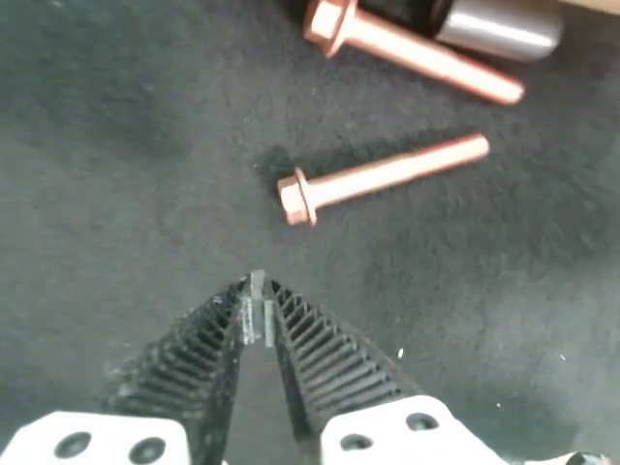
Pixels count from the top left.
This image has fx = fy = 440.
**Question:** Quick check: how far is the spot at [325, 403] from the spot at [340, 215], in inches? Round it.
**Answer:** roughly 4 in

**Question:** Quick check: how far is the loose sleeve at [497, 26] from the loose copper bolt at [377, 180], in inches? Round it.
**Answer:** roughly 2 in

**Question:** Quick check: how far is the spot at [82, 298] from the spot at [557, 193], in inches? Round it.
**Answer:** roughly 7 in

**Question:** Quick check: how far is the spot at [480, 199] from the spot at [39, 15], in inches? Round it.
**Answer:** roughly 6 in

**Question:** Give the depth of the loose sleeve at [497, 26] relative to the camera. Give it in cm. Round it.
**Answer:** roughly 13 cm

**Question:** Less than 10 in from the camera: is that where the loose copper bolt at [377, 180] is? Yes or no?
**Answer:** yes

